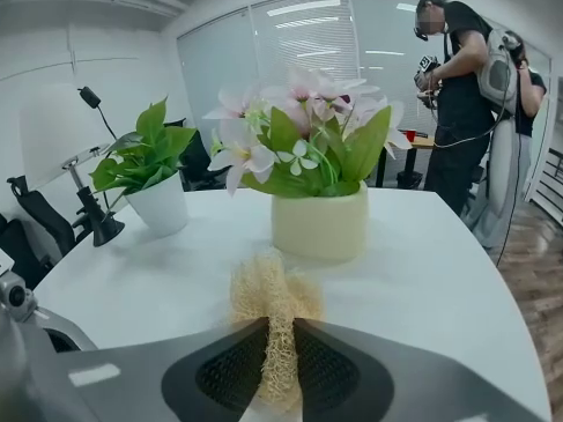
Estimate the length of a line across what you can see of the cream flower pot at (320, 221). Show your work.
Physical span ≈ 10.6 cm
Opposite edges: (272, 223), (367, 223)
Apparent span = 367 − 272 = 95 px
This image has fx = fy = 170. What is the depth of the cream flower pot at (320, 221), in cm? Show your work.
Depth = focal length × physical span ÷ apparent span = 170 × 10.6 ÷ 95 = 19.0 cm
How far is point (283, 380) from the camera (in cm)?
9.2
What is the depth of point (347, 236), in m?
0.18
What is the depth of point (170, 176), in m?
0.24
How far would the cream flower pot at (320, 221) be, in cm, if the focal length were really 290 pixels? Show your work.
Depth = focal length × physical span ÷ apparent span = 290 × 10.6 ÷ 95 = 32.4 cm
